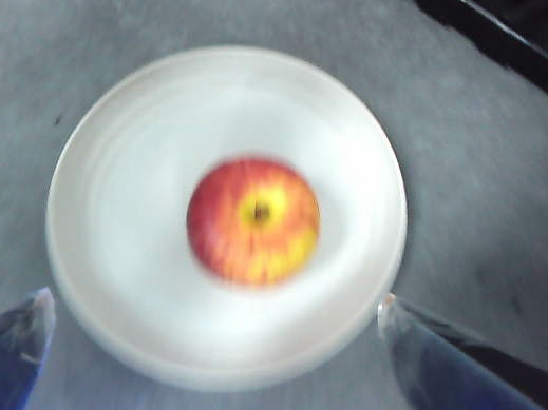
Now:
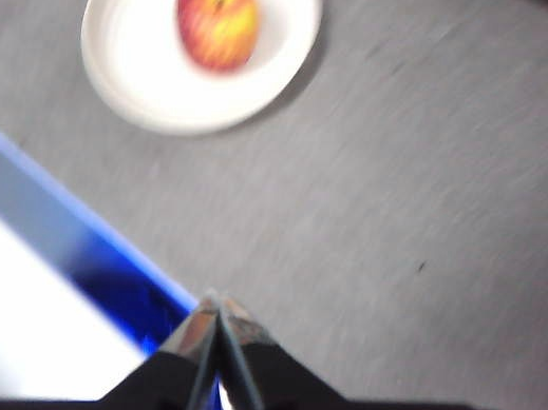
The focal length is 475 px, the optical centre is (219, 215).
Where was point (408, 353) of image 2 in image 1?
out of view
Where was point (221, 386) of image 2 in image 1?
moved
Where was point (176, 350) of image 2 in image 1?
on the gripper
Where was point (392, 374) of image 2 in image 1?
out of view
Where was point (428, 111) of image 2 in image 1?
out of view
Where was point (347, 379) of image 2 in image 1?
out of view
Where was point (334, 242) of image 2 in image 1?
out of view
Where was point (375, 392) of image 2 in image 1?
out of view
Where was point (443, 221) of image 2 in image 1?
out of view
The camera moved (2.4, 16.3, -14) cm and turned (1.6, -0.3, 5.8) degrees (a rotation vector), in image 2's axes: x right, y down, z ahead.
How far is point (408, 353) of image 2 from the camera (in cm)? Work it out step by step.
In image 1: out of view, so can't triangulate
Depth ~ 34.4 cm
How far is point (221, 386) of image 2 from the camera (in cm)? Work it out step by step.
In image 1: it moved, so can't triangulate
Depth ~ 11.8 cm
